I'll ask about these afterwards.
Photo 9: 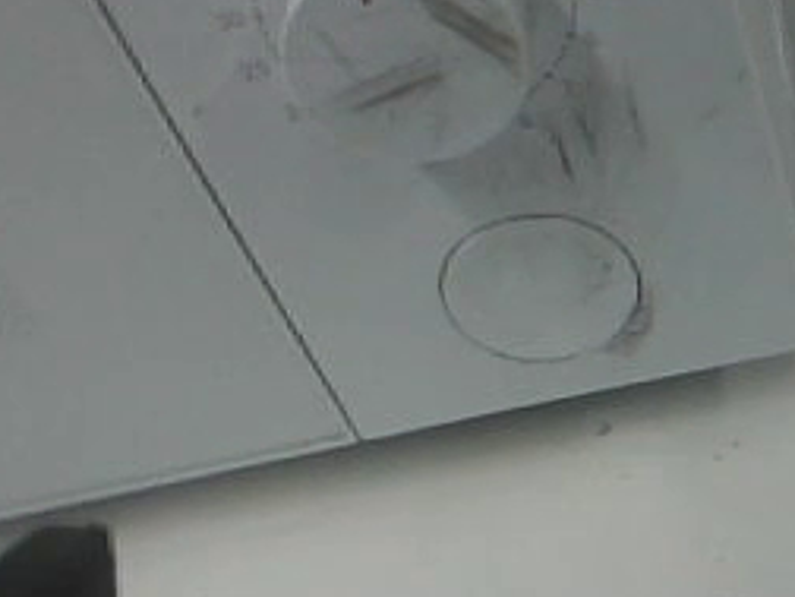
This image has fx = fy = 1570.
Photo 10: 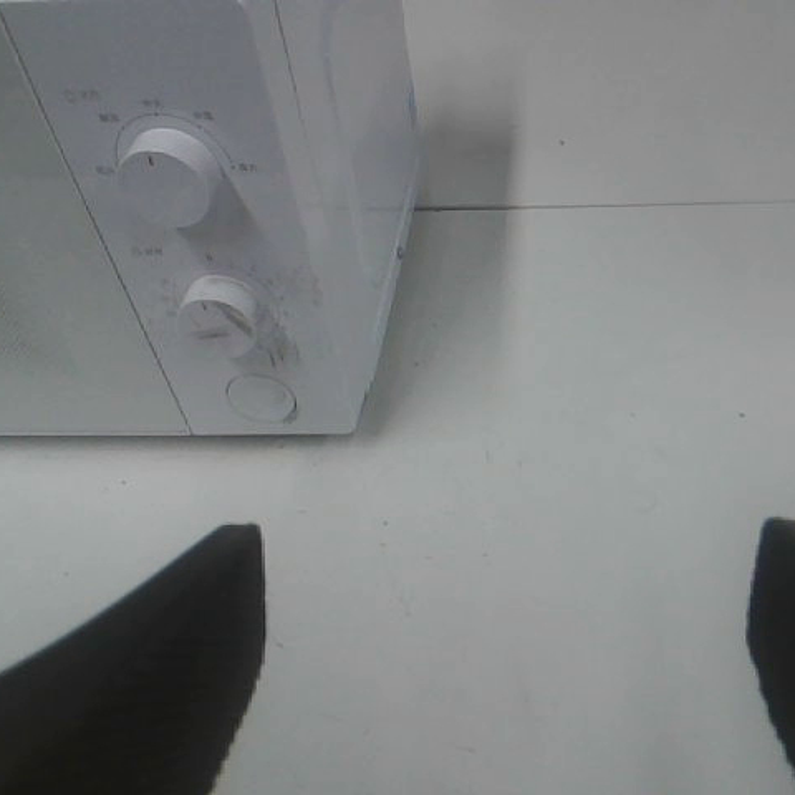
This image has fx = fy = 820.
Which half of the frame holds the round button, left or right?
Left
